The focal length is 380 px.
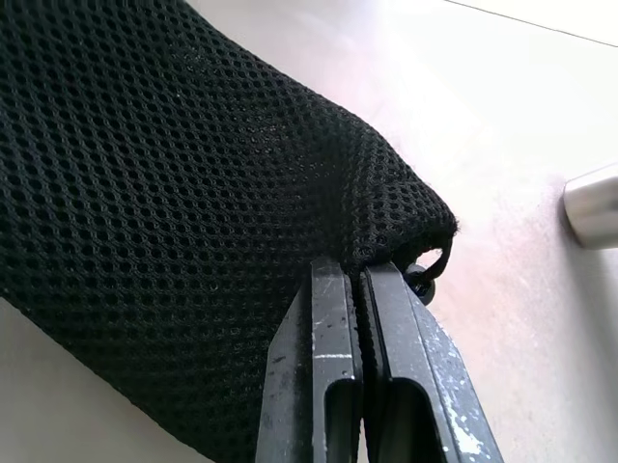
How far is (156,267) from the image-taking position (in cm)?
9.3

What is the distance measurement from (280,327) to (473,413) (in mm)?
34

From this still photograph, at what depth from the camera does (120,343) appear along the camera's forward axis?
3.30 inches

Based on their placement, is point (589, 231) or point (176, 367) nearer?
point (176, 367)

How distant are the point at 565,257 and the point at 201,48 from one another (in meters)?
0.22

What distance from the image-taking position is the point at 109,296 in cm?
8.6

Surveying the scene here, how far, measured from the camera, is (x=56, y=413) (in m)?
0.09

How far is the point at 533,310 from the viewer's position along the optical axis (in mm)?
192

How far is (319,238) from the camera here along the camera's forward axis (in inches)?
4.25

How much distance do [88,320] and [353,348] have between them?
0.06m

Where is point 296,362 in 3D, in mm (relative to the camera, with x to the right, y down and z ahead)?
(-2, 21, 61)

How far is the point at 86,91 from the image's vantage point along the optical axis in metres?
0.10

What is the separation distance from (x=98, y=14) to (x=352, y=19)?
12.0 centimetres

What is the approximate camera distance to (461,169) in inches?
7.64

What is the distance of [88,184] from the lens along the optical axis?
9.4cm

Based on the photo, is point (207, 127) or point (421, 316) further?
point (207, 127)

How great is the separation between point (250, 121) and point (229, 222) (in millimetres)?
35

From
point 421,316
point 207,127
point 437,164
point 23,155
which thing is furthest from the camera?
point 437,164

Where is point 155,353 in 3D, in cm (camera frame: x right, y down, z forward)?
(-3.4, 2.7, 8.5)

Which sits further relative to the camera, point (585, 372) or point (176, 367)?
point (585, 372)

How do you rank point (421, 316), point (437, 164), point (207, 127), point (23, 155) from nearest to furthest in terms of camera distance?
point (421, 316), point (23, 155), point (207, 127), point (437, 164)

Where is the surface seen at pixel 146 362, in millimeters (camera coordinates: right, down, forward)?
(-36, 29, 84)

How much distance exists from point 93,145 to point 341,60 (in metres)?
0.12
